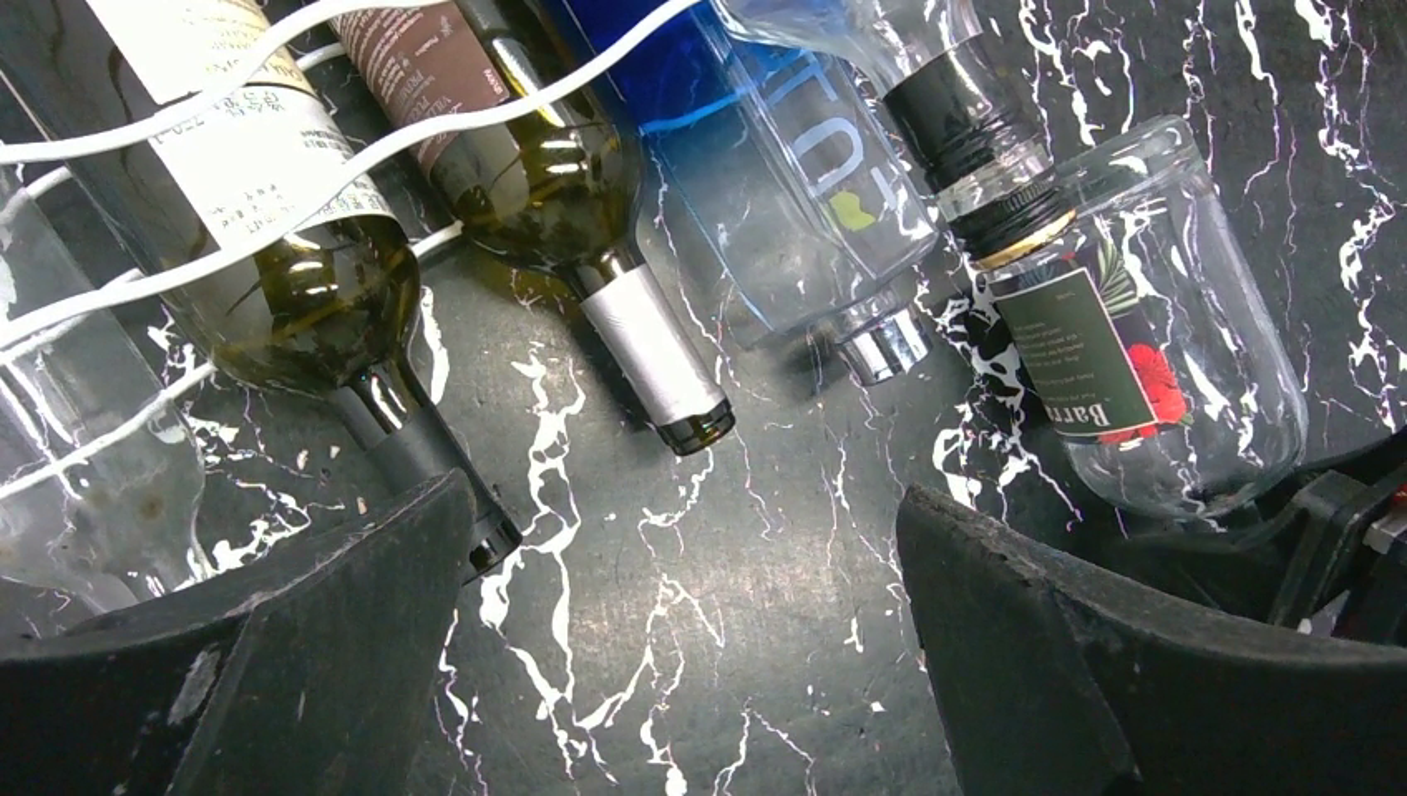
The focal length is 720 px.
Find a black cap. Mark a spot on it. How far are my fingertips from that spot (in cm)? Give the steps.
Where the fingertips would meet: at (678, 490), depth ~ 14.9 cm
Black cap: at (954, 106), depth ~ 17.6 cm
Forward = object depth - fingertip depth = 17.6 - 14.9 = 2.7 cm
Right of the fingertips ~ 6.8 cm
Down from the fingertips ~ -9.1 cm
Distance = sqrt(forward**2 + right**2 + down**2) = sqrt(2.7**2 + 6.8**2 + (-9.1)**2) = 11.7 cm
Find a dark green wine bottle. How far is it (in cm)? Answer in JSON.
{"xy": [301, 319], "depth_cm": 21.9}
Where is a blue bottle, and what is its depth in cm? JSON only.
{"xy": [754, 115], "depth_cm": 24.8}
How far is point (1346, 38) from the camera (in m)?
0.420
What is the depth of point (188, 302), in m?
0.214
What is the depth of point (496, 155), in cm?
23.5
